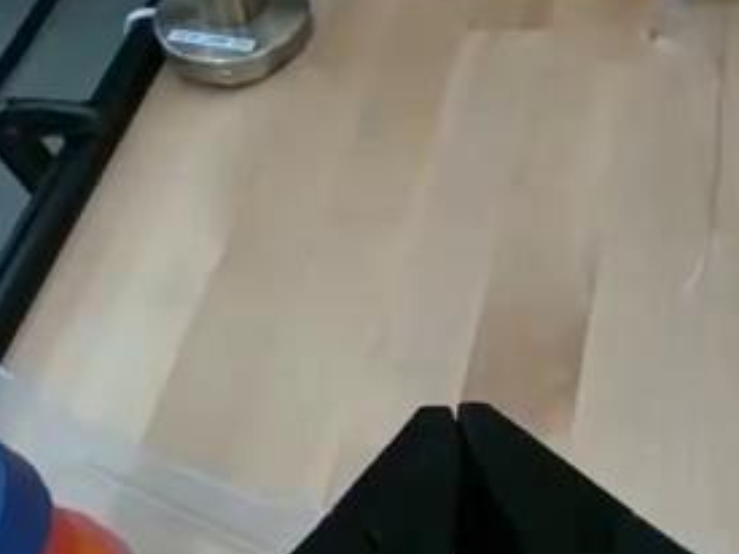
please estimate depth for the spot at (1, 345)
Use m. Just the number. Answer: 0.447
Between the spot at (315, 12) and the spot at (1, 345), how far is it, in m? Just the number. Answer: 0.278
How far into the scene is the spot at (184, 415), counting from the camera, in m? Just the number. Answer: 0.399
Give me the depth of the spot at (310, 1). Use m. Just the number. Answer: 0.563
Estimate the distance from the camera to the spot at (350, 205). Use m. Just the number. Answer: 0.450
